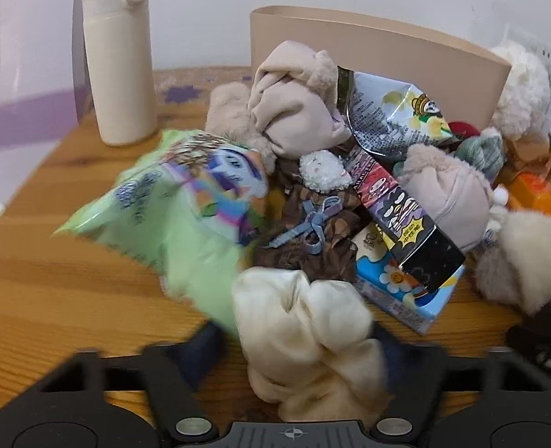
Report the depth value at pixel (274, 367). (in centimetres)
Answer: About 10.9 cm.
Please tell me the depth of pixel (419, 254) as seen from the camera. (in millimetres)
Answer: About 122 mm.
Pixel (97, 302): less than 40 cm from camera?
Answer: Yes.
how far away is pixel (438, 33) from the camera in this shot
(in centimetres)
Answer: About 40.5 cm.
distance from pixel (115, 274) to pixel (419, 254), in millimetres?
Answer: About 167 mm.
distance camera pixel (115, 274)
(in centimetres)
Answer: About 18.8 cm.
